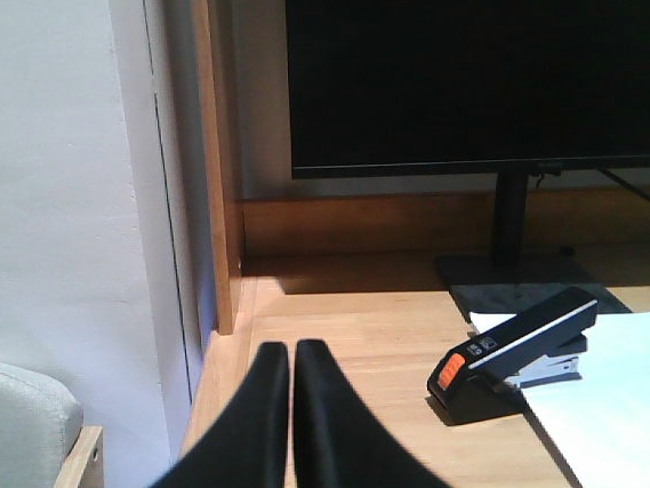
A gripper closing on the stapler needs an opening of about 2.3 in.
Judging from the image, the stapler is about 5.5 in long.
